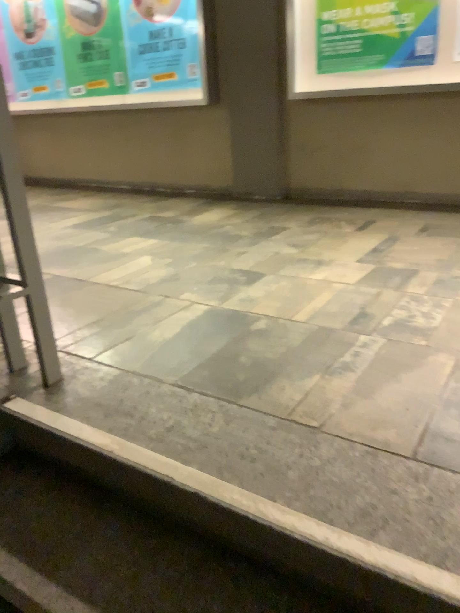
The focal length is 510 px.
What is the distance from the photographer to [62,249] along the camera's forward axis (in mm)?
3078

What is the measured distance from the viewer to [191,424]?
52.7 inches

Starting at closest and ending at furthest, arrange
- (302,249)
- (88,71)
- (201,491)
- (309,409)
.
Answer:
(201,491)
(309,409)
(302,249)
(88,71)

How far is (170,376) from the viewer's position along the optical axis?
1574 millimetres

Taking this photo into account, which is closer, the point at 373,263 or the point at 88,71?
the point at 373,263

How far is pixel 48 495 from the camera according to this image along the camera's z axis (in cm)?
134

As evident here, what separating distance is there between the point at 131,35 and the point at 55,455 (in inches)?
164

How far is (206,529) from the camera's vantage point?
1.16 meters

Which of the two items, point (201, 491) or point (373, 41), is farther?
point (373, 41)

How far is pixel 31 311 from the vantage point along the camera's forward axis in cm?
156

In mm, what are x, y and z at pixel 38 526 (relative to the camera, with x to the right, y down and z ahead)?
(-460, 548, 1240)

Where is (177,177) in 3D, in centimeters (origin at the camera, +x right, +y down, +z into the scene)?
(-48, -115, 482)

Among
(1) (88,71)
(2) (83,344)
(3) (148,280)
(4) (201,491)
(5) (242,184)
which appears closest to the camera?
(4) (201,491)

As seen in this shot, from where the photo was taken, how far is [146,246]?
9.85ft

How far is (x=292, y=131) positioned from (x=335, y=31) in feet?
2.46

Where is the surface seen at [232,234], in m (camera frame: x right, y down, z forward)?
(0.02, -0.40, 3.14)

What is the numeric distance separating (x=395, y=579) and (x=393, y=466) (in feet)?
0.95

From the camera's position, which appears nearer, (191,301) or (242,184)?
(191,301)

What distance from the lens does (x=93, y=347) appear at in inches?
70.4

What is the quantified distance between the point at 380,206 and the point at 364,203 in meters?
0.15

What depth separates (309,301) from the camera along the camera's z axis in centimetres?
208

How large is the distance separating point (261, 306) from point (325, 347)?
429mm

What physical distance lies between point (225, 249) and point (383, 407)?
1.66 m
